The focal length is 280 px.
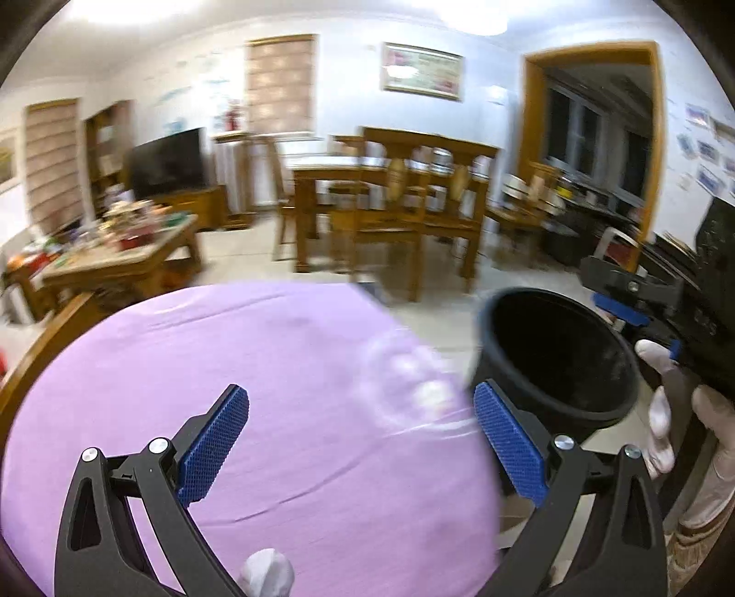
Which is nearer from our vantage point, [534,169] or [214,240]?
[534,169]

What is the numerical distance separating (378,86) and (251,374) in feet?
11.787

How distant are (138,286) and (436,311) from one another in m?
1.879

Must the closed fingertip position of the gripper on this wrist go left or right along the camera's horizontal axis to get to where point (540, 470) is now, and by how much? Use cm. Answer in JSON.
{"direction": "right", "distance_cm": 5.1}

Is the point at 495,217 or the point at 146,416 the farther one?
the point at 495,217

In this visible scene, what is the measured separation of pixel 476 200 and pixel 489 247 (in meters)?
1.192

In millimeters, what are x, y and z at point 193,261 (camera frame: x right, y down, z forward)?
(-1354, -385, 1980)

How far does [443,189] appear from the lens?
5.995ft

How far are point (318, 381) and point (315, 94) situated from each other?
3.542 meters

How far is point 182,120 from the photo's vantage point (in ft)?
8.116

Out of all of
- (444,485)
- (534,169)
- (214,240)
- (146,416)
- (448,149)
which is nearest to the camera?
(444,485)

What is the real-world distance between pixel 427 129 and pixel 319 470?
3.681m

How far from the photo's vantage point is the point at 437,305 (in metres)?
1.798

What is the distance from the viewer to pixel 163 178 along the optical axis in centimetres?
254.8

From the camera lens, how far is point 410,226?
1553mm

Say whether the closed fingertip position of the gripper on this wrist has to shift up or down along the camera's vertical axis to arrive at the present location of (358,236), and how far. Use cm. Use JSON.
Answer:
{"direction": "up", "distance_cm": 42.3}

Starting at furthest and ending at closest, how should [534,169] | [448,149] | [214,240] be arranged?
[214,240], [534,169], [448,149]

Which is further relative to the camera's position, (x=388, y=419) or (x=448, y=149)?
(x=448, y=149)

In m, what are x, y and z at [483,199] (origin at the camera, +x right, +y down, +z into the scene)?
(0.797, -0.716, 1.631)

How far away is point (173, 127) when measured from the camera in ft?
8.205

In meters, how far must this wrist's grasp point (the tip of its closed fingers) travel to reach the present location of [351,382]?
0.143

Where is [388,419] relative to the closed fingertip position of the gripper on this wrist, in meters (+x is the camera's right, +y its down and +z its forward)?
(0.024, 0.061, 0.102)

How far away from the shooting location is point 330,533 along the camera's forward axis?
147 mm

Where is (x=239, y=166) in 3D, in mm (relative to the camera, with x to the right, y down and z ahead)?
(-1404, -1643, 2751)

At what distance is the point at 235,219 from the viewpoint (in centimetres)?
297.6

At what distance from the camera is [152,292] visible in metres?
1.366

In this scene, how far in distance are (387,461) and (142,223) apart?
2163 mm
